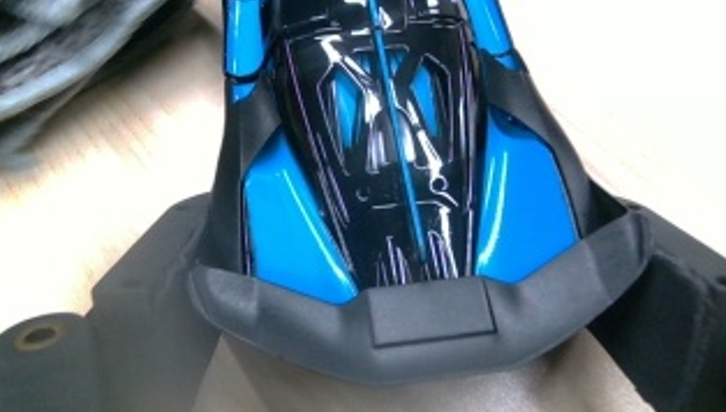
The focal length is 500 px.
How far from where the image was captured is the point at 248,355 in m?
0.099

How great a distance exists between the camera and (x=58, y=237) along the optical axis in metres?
0.111

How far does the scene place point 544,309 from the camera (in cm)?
6.3

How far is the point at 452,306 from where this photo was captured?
0.200ft

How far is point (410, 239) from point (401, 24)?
0.036m

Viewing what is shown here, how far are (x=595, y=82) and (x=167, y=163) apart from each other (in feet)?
0.366

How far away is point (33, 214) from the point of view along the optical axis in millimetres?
114

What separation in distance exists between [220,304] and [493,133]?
0.047 meters

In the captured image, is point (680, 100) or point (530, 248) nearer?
point (530, 248)

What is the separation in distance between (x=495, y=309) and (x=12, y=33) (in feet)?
0.350

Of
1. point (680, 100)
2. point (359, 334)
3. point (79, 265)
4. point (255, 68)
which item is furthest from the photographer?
point (680, 100)

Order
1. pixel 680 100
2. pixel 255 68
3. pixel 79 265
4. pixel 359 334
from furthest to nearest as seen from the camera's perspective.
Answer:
pixel 680 100
pixel 79 265
pixel 255 68
pixel 359 334

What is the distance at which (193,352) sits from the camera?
75 millimetres

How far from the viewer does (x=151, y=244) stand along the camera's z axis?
0.245 feet

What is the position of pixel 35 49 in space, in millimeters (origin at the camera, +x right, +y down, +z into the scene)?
(-67, -32, 101)

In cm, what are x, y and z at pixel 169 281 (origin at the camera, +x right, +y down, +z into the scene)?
(-2.7, 1.0, 6.9)

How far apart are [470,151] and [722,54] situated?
109mm

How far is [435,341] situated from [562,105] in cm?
9.2

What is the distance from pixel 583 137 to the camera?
0.407 feet

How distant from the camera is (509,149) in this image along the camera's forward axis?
0.075m

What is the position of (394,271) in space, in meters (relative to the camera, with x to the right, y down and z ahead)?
(0.004, 0.009, 0.067)

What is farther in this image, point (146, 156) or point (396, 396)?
point (146, 156)
